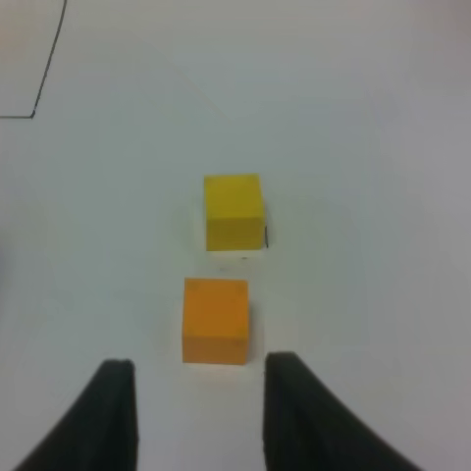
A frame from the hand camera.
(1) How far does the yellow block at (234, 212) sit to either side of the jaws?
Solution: right: 0.040 m
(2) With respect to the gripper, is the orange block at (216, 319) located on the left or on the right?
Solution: right
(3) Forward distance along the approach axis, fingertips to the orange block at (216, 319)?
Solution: 0.215 m
